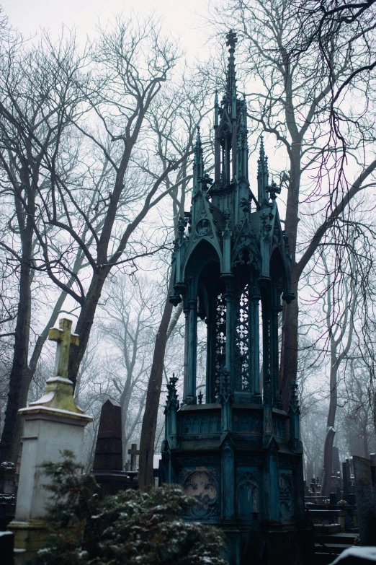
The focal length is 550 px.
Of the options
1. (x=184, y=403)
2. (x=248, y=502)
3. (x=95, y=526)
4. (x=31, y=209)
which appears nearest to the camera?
(x=95, y=526)

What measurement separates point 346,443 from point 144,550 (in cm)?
6878

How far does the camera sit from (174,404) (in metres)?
8.38

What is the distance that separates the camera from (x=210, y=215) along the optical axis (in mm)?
9086

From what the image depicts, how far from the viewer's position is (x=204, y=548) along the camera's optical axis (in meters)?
5.02

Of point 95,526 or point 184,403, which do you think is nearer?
point 95,526

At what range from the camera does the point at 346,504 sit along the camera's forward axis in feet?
58.2

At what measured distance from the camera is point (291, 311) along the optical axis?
1532cm

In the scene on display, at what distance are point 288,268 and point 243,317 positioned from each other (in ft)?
3.99

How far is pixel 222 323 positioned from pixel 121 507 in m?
5.21

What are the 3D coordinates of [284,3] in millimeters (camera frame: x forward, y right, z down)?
(6953, 1231, -3532)

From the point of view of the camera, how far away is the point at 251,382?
8.62 m

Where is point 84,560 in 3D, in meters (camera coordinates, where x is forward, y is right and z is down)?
(4.39, -0.83, 2.22)

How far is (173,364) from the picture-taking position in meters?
48.0

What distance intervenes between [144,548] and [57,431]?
6.27 feet

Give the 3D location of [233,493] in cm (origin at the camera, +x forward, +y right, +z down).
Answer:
(754, 62, 291)

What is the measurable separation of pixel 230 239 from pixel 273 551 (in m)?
4.57

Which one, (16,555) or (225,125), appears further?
(225,125)

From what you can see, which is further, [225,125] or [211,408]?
[225,125]

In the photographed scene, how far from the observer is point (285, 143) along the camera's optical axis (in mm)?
16609

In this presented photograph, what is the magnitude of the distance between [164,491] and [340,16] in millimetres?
5594

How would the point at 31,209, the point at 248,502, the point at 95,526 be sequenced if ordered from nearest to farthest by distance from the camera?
the point at 95,526 → the point at 248,502 → the point at 31,209

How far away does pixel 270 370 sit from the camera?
9555 mm
